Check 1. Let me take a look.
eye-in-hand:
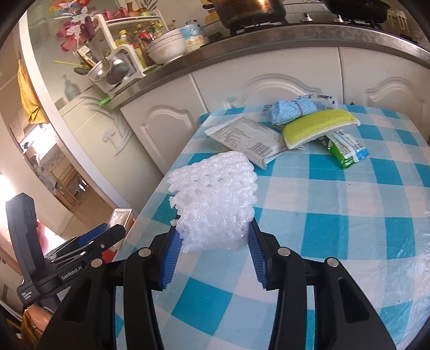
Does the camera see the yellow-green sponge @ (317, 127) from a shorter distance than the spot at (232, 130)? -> yes
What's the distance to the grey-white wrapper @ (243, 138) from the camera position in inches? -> approx. 11.0 inches
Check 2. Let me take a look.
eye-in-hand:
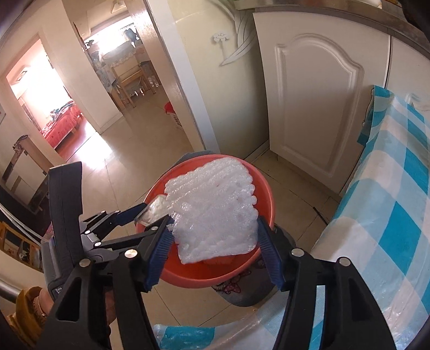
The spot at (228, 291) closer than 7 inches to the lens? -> no
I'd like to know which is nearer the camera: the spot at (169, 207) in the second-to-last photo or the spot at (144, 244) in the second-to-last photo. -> the spot at (144, 244) in the second-to-last photo
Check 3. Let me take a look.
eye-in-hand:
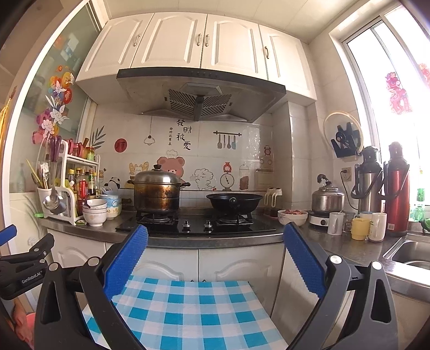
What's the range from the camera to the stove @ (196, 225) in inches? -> approx. 31.4 inches
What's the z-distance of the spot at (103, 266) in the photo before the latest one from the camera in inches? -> approx. 2.7 inches
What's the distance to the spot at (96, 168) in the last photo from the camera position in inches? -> approx. 35.6 inches
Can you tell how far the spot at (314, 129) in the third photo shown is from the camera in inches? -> approx. 40.6 inches
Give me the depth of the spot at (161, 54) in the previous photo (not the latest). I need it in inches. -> approx. 15.0 inches
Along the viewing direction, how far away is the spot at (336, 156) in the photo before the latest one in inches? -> approx. 18.6 inches
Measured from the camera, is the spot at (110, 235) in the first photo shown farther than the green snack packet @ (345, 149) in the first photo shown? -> no
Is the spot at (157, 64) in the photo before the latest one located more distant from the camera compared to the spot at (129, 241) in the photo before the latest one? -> yes
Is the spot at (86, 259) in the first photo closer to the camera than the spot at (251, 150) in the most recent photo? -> yes
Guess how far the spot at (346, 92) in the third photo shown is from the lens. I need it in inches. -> approx. 31.4 inches
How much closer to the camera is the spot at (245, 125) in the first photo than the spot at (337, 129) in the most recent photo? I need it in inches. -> 21.0 inches
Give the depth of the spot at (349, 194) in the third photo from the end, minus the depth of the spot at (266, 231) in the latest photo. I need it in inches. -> -21.6 inches
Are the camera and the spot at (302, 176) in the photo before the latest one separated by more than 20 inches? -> yes
